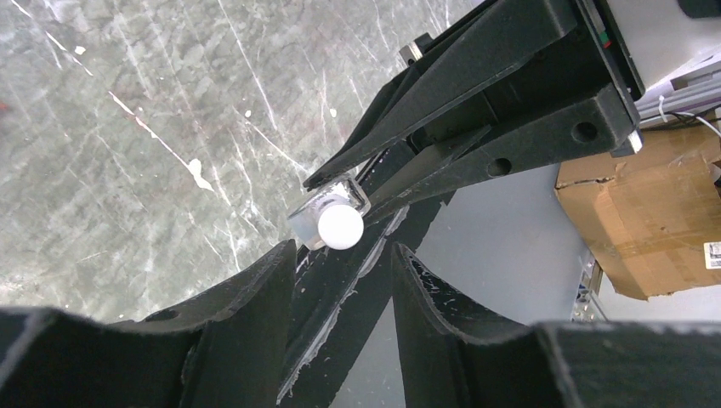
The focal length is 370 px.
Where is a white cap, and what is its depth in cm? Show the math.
Location: (341, 220)
Edges: (318, 227), (363, 227)
Apparent span = 363 - 318 = 45 px
Actual span ≈ 1.5 cm
Depth = focal length * actual span / apparent span = 370 * 1.5 / 45 = 12.3 cm
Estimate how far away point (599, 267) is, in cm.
80.6
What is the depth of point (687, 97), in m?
0.611
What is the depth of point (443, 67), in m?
0.140
